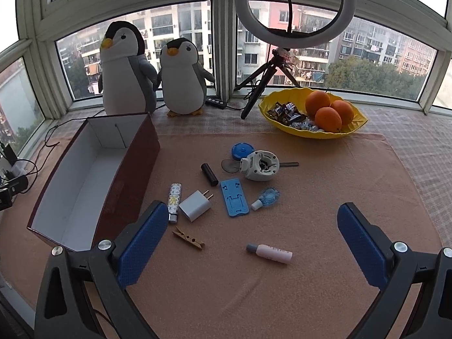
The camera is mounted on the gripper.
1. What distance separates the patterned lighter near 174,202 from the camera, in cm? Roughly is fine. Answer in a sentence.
In this image, the depth of the patterned lighter near 174,202 is roughly 34 cm.
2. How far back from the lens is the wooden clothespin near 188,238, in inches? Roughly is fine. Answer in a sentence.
From where the picture was taken, the wooden clothespin near 188,238 is about 11 in away.
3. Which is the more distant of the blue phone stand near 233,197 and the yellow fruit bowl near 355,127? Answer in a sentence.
Measured from the camera, the farther of the blue phone stand near 233,197 and the yellow fruit bowl near 355,127 is the yellow fruit bowl.
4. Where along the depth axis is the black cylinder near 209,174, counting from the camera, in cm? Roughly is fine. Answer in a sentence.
The black cylinder near 209,174 appears at a camera distance of 38 cm.
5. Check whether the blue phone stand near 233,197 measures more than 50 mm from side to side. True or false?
False.
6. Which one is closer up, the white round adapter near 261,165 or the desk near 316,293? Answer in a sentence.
Of the two, the white round adapter near 261,165 and the desk near 316,293, the one nearest the camera is the desk.
